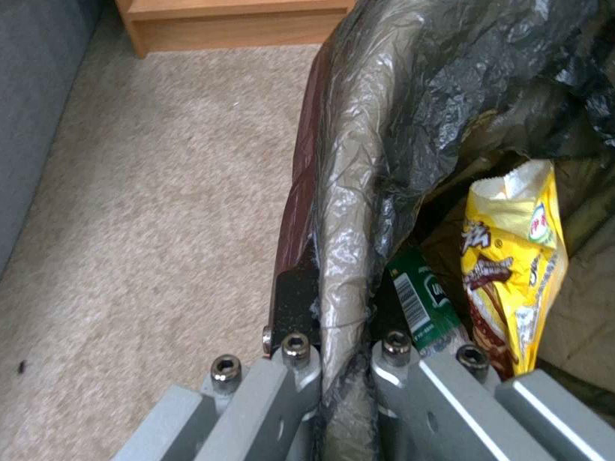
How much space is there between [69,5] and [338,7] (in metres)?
0.479

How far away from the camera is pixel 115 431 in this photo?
1.274ft

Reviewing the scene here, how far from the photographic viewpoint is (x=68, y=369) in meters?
0.421

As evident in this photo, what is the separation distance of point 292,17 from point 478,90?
54.7 cm

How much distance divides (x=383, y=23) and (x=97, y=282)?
1.542 feet

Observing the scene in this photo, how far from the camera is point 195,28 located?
0.647 m

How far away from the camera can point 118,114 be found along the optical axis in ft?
1.996

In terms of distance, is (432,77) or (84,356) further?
(84,356)

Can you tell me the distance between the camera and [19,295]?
46.8 centimetres

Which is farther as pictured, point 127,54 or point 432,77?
point 127,54

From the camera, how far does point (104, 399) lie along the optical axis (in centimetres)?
40.4

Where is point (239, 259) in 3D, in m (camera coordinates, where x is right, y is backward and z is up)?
(-0.088, -0.471, -0.028)

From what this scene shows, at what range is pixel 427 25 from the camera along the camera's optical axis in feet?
0.408

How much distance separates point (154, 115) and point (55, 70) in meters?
0.176

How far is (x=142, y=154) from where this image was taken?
0.565 meters

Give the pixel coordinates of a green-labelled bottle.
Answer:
(423,300)

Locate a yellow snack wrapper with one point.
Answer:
(513, 272)

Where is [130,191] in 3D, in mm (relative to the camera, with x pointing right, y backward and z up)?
(-262, -533, 43)

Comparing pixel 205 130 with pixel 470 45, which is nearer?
pixel 470 45
